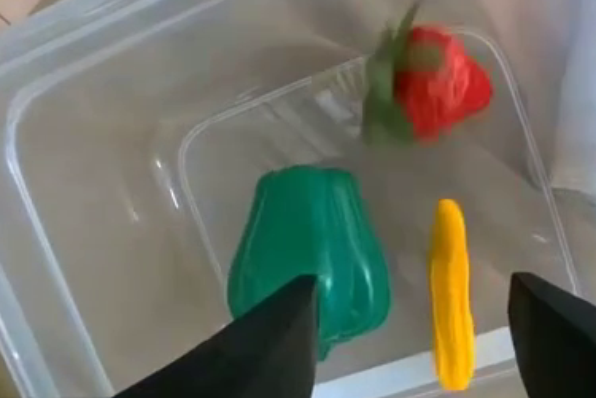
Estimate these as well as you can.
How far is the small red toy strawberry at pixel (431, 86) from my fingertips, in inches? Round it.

Distance from the claw tips to the small red toy strawberry at pixel (431, 86) is estimated at 3 inches.

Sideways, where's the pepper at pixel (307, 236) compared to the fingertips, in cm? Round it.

The off-center distance of the pepper at pixel (307, 236) from the gripper centerline is 3 centimeters to the left.

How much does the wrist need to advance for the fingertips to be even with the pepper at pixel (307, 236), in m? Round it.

The approach-axis offset between the TCP and the pepper at pixel (307, 236) is 0.03 meters.

